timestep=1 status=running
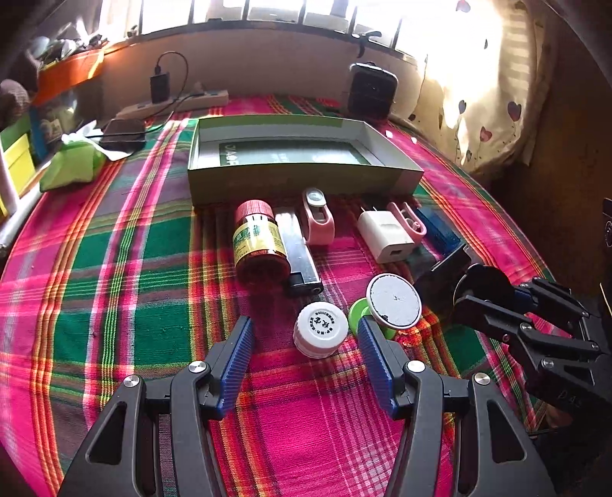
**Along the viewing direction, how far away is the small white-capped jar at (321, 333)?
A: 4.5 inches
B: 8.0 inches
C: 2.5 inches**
A

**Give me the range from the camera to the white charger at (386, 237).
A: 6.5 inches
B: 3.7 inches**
A

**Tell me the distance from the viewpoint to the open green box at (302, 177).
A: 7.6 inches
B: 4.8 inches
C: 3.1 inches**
A

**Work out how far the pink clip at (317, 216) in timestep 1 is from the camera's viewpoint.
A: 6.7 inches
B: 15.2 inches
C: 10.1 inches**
A

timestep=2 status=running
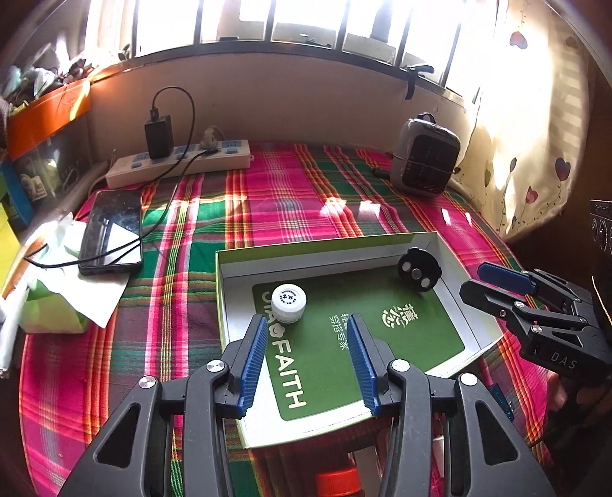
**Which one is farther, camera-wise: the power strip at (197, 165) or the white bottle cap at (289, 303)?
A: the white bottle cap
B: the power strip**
B

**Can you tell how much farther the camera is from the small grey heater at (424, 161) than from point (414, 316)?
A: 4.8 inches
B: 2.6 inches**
A

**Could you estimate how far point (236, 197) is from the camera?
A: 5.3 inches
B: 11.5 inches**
B

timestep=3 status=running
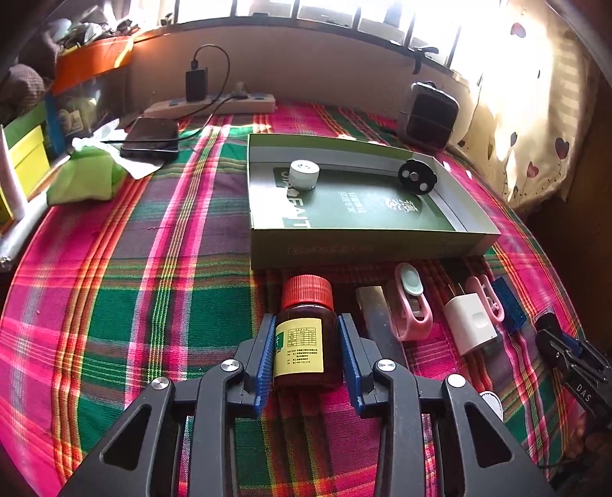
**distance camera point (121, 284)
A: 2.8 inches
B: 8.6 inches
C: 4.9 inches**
C

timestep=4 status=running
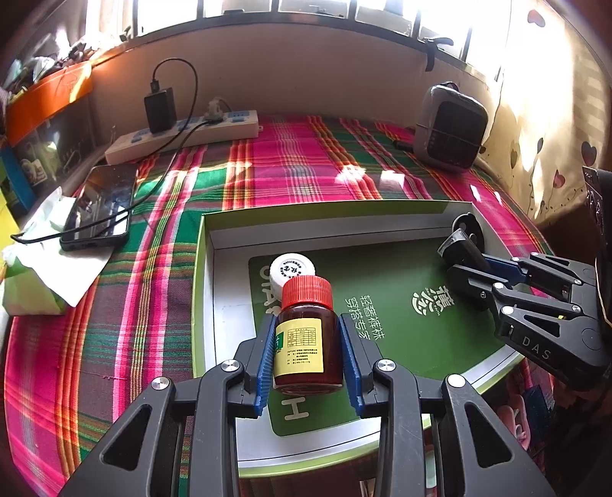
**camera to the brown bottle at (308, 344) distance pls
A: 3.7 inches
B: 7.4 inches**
A

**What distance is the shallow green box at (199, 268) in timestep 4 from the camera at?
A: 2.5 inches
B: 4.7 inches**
B

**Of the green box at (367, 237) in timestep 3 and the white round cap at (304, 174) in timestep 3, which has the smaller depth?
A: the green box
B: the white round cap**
A

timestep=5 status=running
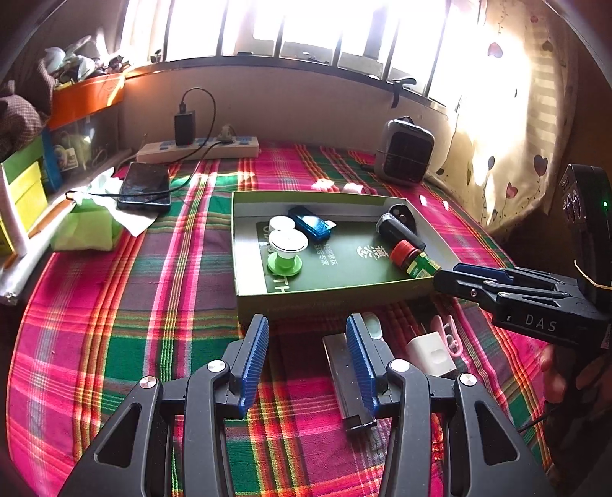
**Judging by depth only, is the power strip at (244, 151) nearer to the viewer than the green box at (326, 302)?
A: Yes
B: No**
B

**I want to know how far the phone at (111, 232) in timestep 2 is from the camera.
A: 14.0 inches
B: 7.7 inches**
B

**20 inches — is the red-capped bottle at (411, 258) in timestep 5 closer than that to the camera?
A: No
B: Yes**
B

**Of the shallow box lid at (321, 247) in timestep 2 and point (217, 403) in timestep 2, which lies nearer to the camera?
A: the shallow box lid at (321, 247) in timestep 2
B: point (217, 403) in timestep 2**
B

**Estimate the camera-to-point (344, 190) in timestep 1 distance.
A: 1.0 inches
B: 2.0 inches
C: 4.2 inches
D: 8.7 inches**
D

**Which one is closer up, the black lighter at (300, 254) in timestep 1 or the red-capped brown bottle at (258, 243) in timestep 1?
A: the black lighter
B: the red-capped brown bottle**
B

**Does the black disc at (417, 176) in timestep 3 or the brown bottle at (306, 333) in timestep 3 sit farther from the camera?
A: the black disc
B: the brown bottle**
A

